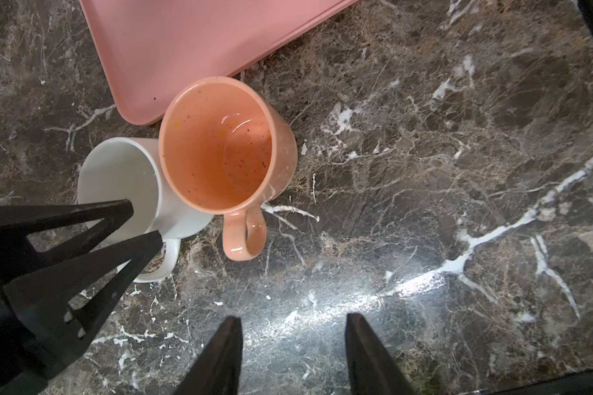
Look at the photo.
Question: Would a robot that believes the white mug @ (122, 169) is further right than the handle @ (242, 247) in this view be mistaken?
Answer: Yes.

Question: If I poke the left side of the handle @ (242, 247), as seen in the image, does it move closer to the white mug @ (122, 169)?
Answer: No.

